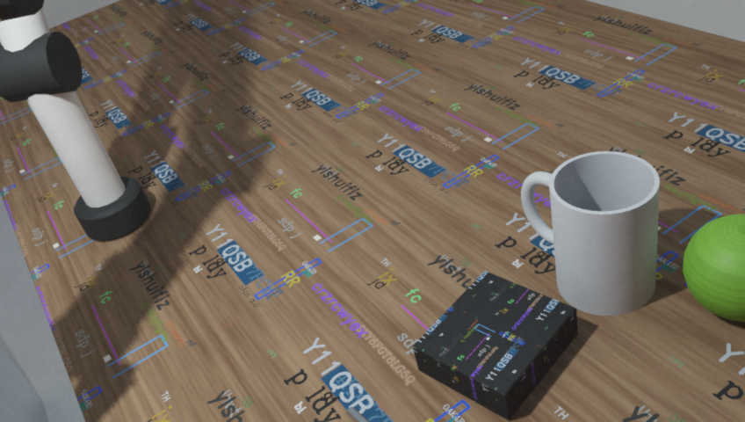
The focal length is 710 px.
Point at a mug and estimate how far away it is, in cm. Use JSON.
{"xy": [602, 242], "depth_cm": 46.8}
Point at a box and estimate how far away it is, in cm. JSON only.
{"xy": [496, 343], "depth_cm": 47.5}
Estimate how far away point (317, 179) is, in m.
0.73
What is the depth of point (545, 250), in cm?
57.6
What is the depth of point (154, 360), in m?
0.57
